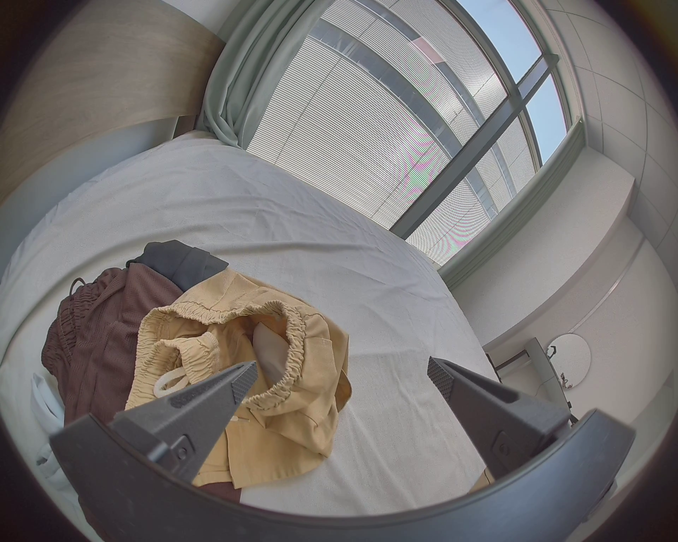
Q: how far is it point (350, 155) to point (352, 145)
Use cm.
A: 6.2
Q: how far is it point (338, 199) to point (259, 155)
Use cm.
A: 59.8
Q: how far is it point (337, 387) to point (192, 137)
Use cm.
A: 106.4
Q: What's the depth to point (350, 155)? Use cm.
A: 104.0
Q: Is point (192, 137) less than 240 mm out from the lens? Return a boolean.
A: False
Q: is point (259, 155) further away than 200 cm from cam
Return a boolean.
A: False
